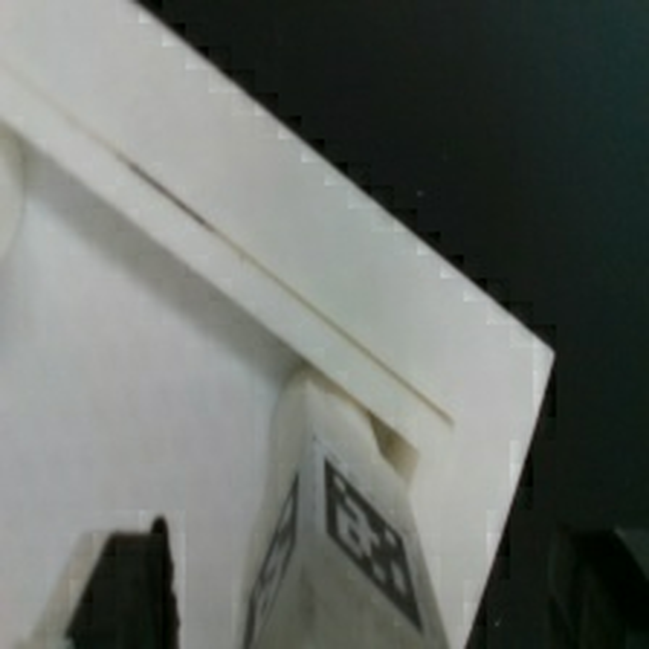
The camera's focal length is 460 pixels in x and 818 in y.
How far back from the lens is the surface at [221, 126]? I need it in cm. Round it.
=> ~11 cm
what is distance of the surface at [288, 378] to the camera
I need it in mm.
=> ~144 mm
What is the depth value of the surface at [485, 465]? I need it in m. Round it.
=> ~0.12 m
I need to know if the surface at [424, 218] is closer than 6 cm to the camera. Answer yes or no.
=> no
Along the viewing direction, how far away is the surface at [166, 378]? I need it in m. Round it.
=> ~0.14 m
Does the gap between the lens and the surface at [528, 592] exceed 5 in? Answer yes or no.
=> yes
